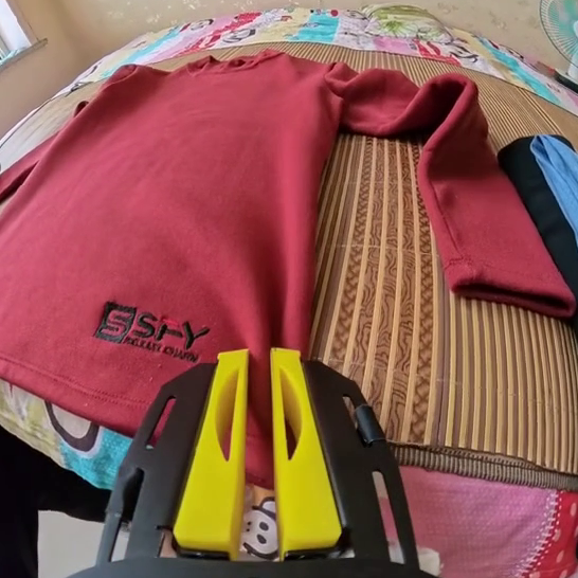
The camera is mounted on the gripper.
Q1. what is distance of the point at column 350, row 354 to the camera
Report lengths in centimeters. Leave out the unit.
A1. 20.6

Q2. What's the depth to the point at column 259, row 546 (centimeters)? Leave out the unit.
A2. 14.6

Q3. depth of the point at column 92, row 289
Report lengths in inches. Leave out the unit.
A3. 9.2

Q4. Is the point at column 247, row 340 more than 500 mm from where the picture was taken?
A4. no

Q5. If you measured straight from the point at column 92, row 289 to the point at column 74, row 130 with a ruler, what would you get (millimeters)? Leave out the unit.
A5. 436

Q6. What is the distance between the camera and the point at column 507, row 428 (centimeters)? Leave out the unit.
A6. 15.8

